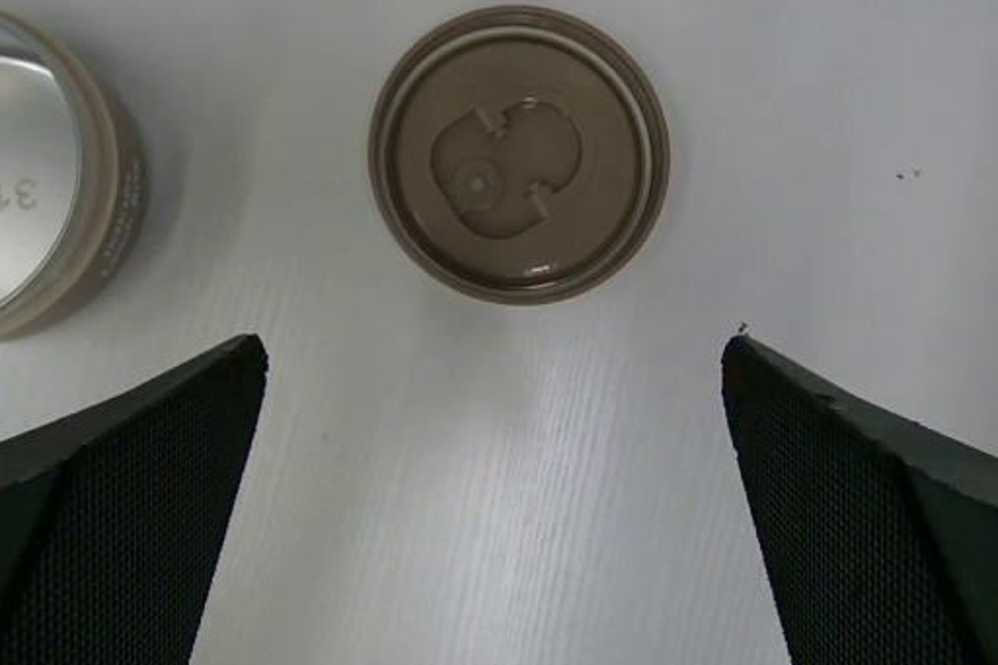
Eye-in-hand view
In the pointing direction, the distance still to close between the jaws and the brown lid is 14 centimeters.
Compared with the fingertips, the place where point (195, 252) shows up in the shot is higher.
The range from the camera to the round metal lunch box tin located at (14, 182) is 28 centimeters.
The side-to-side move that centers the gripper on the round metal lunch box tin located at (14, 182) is 18 centimeters left.
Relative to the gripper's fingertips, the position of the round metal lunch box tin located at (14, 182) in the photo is higher.
